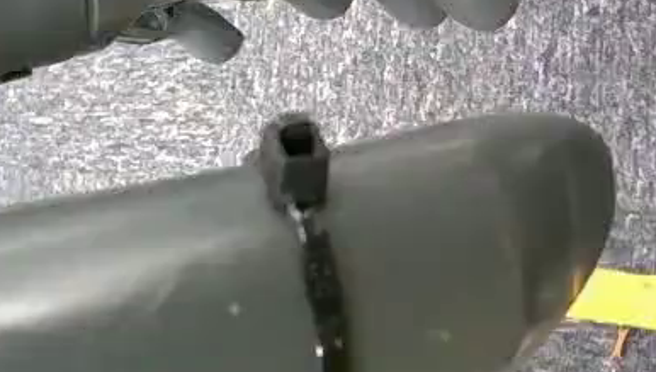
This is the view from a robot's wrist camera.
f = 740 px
1. Measure the straight-line distance from the surface at x=629, y=14 to the surface at x=131, y=75. Reply in plain English.
64.2 cm or so.
2. Tell me by how much the surface at x=128, y=165 is farther from the camera than the surface at x=629, y=14. Reply in plain English.
The surface at x=128, y=165 is farther by 34.8 cm.
3. Are the camera and the surface at x=539, y=97 separated by more than 30 cm? Reply YES or NO.
YES
4. Check if the surface at x=605, y=328 is closer to camera than the surface at x=131, y=75. Reply YES or NO.
YES
5. Give me the range from the camera to the surface at x=653, y=60. Reply in plain English.
Depth: 62.9 cm.
